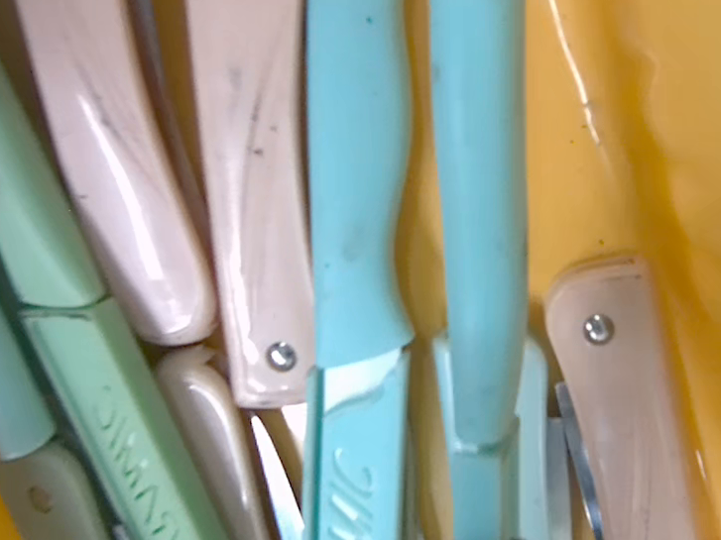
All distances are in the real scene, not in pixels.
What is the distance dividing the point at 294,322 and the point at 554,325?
50mm

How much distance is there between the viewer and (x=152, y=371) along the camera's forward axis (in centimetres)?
14.3

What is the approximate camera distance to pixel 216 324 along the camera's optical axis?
141 mm

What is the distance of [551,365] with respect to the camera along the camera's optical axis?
0.428 feet

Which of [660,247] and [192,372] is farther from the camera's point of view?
[192,372]

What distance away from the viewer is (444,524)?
0.468 feet

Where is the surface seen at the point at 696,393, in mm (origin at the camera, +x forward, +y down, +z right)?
(126, 23, 67)

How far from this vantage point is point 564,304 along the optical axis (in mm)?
123

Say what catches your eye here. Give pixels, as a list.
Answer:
- blue fruit knife (470,37)

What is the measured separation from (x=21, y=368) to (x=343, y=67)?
0.082m

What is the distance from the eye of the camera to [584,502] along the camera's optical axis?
0.133 metres

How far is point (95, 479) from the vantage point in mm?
147

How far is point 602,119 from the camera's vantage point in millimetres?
119

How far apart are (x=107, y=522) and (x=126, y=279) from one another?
0.155ft

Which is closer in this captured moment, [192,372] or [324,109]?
[324,109]

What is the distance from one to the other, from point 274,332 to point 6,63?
68 mm

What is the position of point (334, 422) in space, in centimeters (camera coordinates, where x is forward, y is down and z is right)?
(13.2, 2.6, -0.3)
